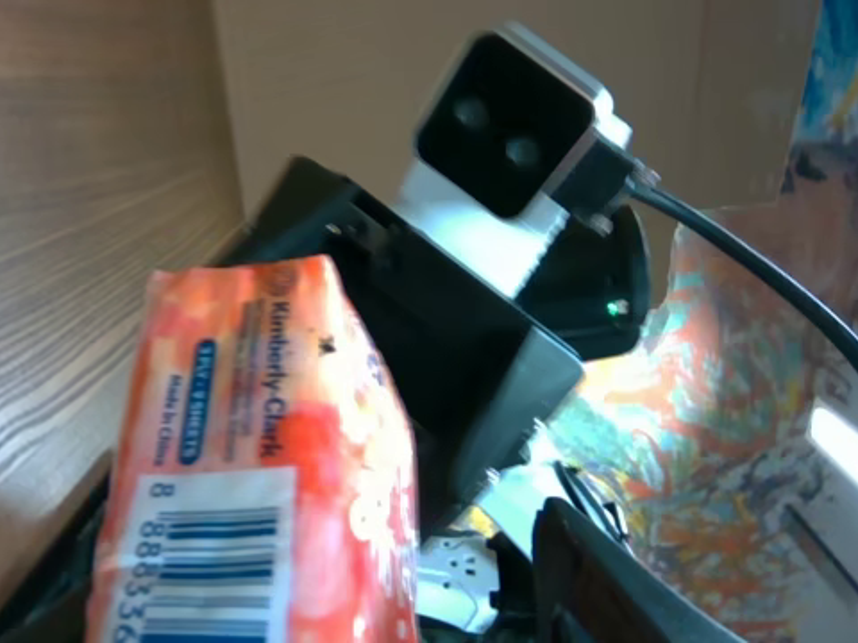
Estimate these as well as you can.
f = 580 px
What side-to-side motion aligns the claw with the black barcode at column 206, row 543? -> Relative to the jaws, the side-to-side position of the black barcode at column 206, row 543 is 1.6 centimeters to the left.
